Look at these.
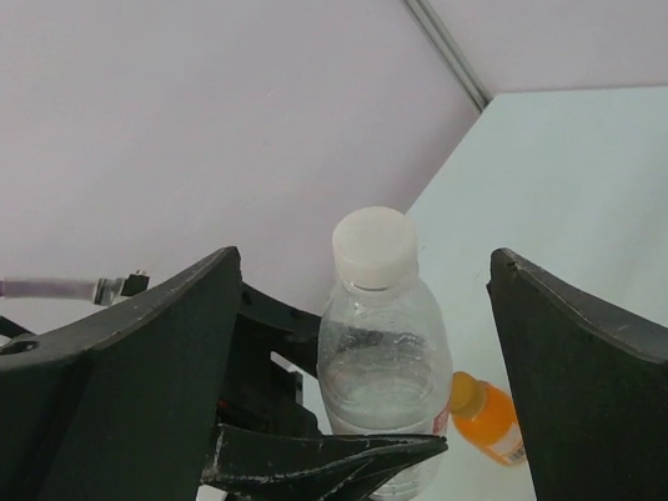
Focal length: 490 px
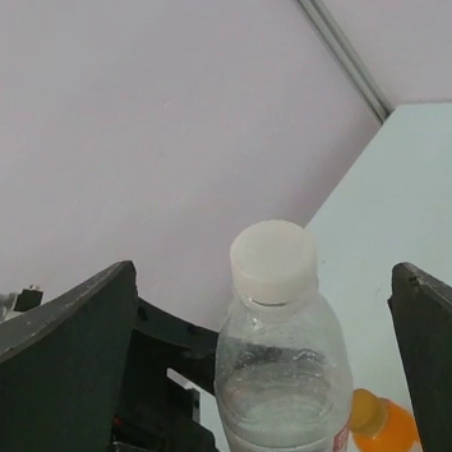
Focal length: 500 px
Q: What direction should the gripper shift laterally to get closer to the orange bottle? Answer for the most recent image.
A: right
